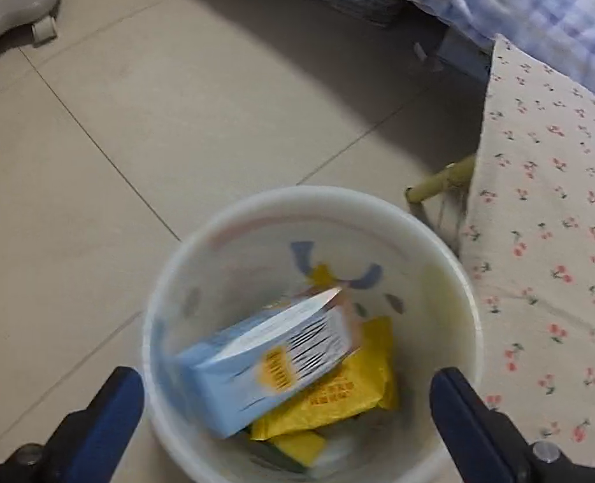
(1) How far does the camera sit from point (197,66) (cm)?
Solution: 67.9cm
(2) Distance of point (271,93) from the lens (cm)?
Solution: 67.4cm
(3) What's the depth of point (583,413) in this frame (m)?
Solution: 0.186m
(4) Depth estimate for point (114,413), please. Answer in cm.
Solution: 8.4cm
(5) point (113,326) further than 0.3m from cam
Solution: yes
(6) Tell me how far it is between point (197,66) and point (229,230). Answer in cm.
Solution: 57.5cm
